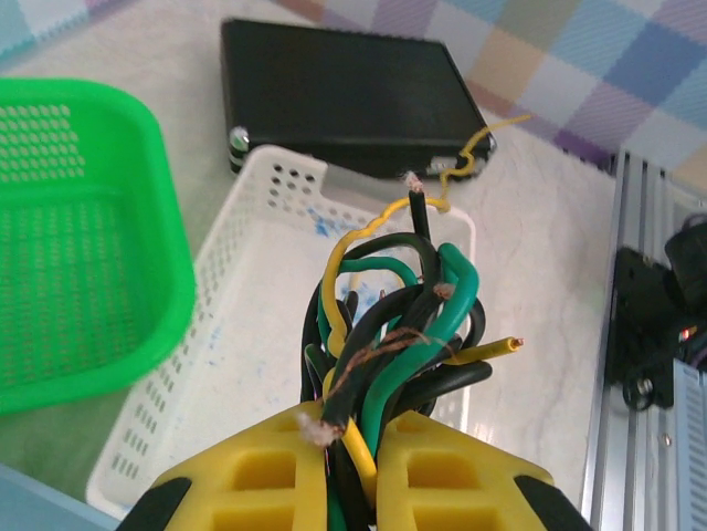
How far from the camera would you say the surface at (x=403, y=408) is? A rough figure will do. -> About 8 cm.
Using depth, how far is the surface at (x=616, y=42) from the surface at (x=418, y=486)? A rough figure will do. -> About 71 cm.
Distance between the surface at (x=665, y=458) and the surface at (x=572, y=92) please
A rough figure will do. -> About 50 cm.
What's the distance to the surface at (x=572, y=92) from the camera position? A rough figure will do. -> About 65 cm.
Tell me if the surface at (x=418, y=486) is farther away than the surface at (x=620, y=29). Yes or no? -> No.
